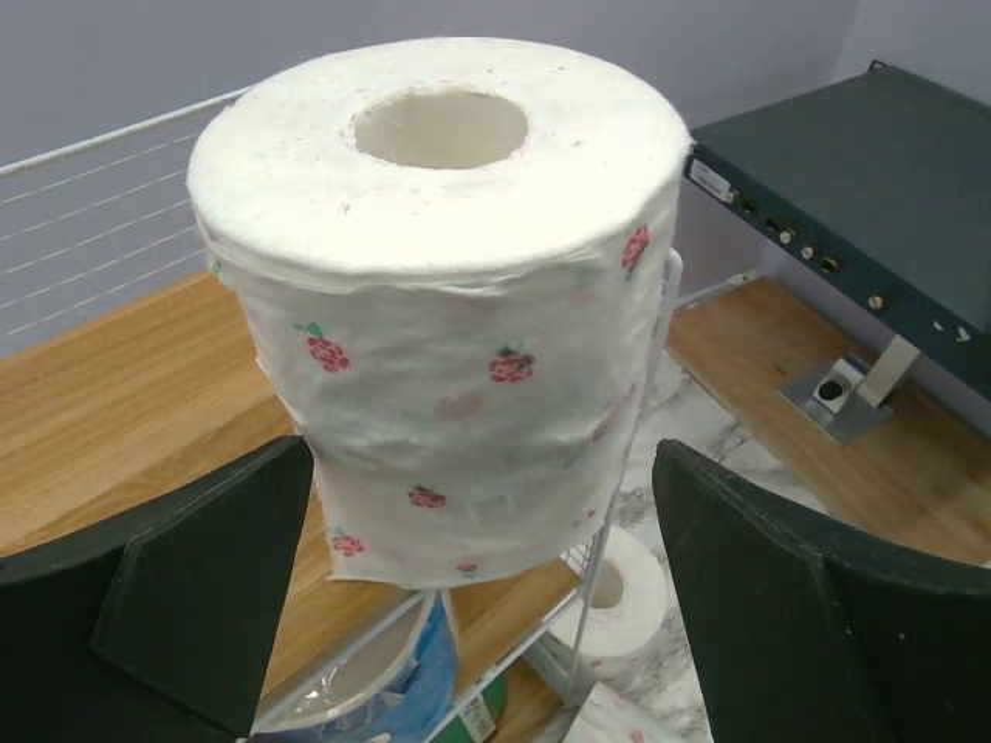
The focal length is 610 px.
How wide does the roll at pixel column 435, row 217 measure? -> approximately 9.3 cm
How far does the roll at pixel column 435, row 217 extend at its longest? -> approximately 14.4 cm
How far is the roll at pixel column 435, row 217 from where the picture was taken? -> approximately 10.6 cm
